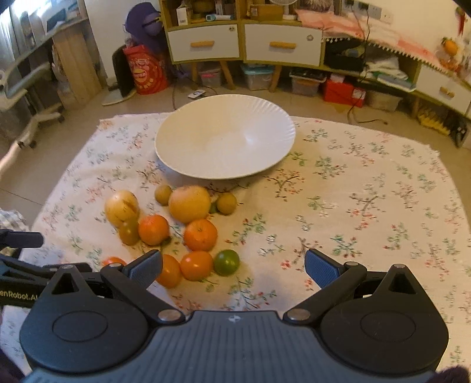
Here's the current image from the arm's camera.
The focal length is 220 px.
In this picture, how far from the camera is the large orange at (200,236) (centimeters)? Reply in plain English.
Along the camera's viewing axis, the large orange at (200,236) is 23.2cm out.

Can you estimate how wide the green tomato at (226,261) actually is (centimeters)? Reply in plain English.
From the image, the width of the green tomato at (226,261) is estimated at 2.7cm.

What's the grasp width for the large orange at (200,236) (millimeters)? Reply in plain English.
The width of the large orange at (200,236) is 37mm.

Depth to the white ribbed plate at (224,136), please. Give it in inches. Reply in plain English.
Looking through the camera, the white ribbed plate at (224,136) is about 14.2in away.

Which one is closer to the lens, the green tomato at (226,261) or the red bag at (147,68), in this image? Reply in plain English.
In the comparison between the green tomato at (226,261) and the red bag at (147,68), the closer to the camera is the green tomato.

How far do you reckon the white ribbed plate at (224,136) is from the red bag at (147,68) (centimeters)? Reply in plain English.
Taking depth into account, the white ribbed plate at (224,136) and the red bag at (147,68) are 111.2cm apart.

